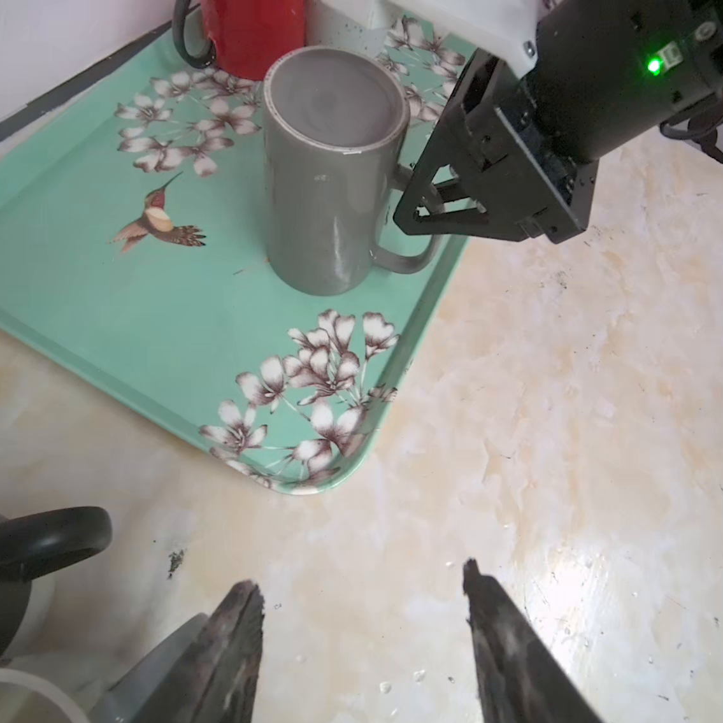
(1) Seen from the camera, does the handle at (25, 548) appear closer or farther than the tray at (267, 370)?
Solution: closer
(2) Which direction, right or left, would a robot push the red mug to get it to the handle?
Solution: left
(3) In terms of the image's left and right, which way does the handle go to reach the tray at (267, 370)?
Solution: right
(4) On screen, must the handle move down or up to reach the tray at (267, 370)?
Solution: up
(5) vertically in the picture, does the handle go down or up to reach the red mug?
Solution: up
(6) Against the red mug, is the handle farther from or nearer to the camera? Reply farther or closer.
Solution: closer
